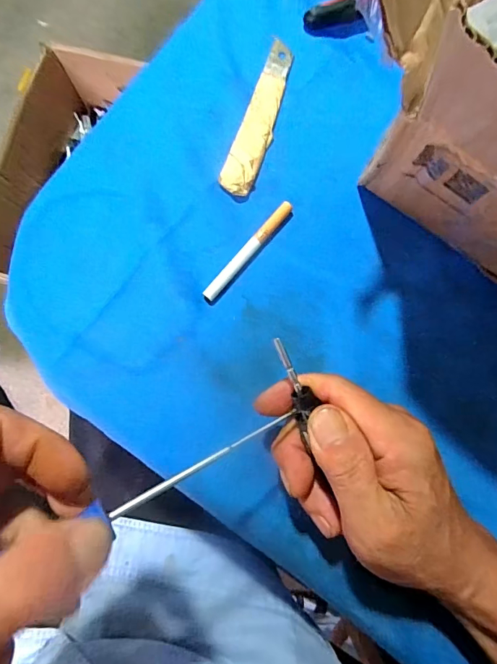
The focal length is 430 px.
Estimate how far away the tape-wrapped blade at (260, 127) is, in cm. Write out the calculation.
Endpoints: (289, 49), (231, 194)
Real size ≈ 10.9 cm
Apparent size = √((289 − 231)² + (194 − 49)²) = 156 px
Depth = focal length × real size ÷ apparent size = 430 × 10.9 ÷ 156 = 30.0 cm
